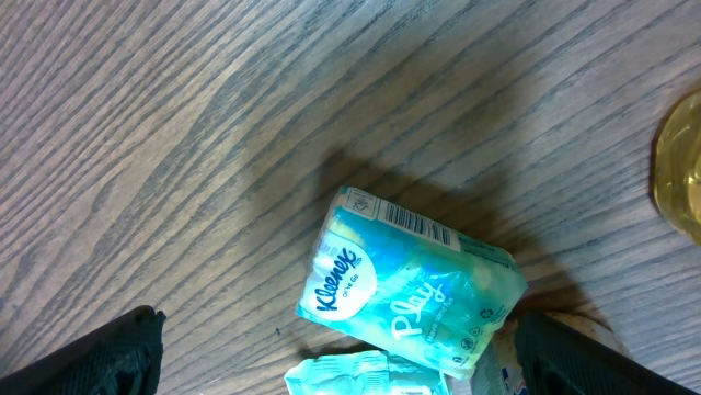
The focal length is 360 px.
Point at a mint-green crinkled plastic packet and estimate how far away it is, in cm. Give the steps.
Location: (412, 286)
Opposite edges: (316, 247), (501, 324)
Span in the image = √((501 − 316)² + (324 − 247)²) = 200 px
True span ≈ 7.3 cm
Depth = focal length × true span / span in the image = 360 × 7.3 / 200 = 13.1 cm
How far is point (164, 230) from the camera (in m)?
0.17
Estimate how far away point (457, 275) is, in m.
0.12
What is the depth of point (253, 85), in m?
0.14
